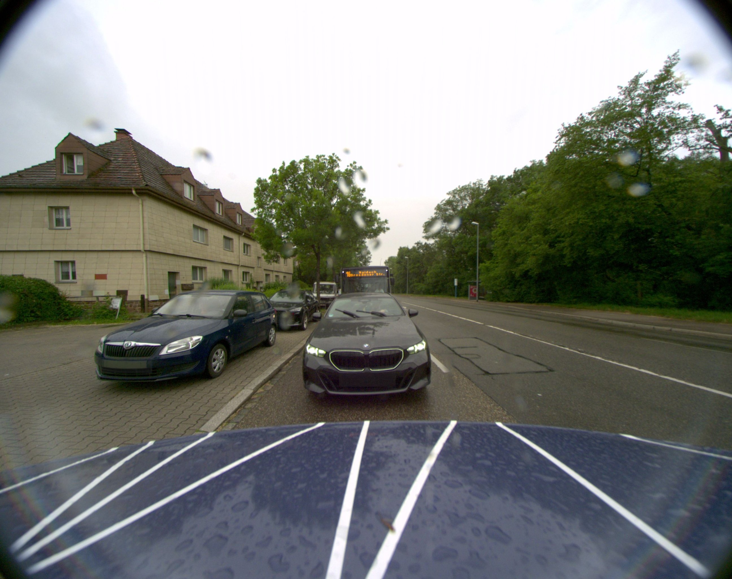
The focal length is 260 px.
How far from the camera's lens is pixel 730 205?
1174 centimetres

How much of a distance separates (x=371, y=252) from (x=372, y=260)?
227cm

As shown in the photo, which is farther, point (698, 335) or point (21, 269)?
point (21, 269)

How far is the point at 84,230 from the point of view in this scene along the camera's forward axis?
41.3 feet

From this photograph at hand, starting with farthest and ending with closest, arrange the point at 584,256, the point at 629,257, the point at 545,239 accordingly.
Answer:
1. the point at 545,239
2. the point at 584,256
3. the point at 629,257

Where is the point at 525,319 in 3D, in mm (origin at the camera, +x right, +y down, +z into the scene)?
(8203, 1411, 13304)

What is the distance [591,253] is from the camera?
17517mm

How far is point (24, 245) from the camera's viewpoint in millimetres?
12531

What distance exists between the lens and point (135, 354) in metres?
3.52

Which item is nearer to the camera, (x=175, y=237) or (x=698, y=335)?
(x=698, y=335)

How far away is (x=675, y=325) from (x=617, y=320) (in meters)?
2.25

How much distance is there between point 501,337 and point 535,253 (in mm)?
18062

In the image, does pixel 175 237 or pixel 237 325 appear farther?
pixel 175 237

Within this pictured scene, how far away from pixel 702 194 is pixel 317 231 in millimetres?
18419

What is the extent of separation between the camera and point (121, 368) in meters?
3.40

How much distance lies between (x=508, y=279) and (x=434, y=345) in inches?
1036

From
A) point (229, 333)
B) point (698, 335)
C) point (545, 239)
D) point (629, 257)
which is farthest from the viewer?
point (545, 239)

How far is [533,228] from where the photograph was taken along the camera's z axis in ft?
73.0

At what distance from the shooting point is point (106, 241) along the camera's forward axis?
41.5 ft

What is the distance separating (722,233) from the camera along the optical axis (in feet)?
37.0

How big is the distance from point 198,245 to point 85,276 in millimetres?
5517

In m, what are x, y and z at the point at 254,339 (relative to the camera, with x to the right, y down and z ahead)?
(-2.49, 1.02, 5.65)

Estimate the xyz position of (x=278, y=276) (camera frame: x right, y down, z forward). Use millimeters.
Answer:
(-12078, -2116, 34789)
